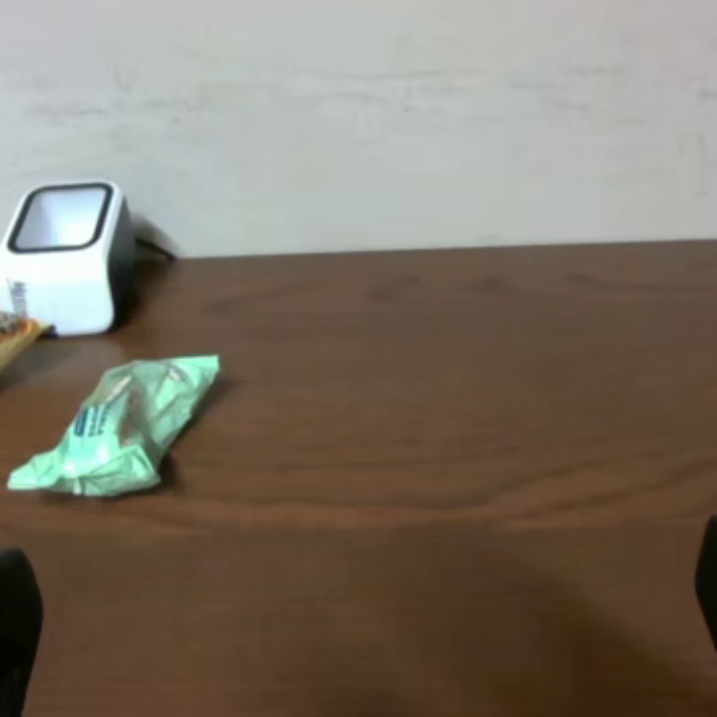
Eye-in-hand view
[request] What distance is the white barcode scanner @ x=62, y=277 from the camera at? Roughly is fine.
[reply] approximately 19 inches
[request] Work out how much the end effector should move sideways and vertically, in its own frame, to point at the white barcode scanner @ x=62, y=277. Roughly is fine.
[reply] left 8 inches / down 3 inches
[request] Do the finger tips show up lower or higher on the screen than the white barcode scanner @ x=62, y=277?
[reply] lower
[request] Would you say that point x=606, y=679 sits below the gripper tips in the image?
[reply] yes
